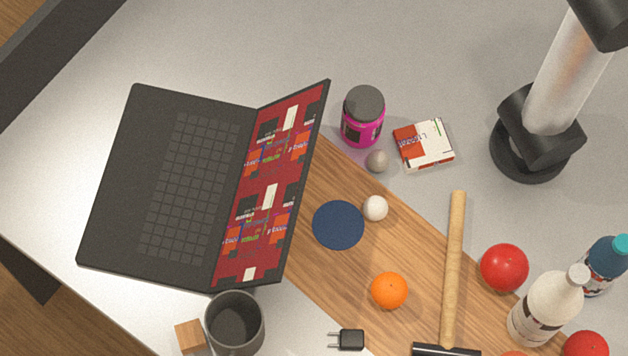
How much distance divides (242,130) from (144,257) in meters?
0.28

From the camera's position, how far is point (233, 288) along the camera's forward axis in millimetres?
1562

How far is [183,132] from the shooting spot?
68.31 inches

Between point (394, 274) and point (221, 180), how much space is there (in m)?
0.34

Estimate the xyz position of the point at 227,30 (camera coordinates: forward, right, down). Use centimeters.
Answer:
(182.4, -15.8, -26.9)

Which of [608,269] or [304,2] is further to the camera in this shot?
[304,2]

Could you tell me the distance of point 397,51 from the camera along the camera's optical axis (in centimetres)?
181.7

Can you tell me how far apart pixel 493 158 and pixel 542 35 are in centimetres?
27.3

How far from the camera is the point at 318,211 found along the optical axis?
5.562 feet

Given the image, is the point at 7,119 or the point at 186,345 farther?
the point at 7,119

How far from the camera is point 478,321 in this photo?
1636 millimetres

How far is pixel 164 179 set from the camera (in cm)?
170.1

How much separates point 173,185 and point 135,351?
79.5 cm

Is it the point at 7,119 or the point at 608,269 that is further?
the point at 7,119

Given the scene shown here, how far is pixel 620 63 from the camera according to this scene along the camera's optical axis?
182.0 centimetres

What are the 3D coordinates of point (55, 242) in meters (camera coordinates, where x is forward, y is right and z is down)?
(1.669, -0.432, 0.107)

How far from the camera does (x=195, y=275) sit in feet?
5.38
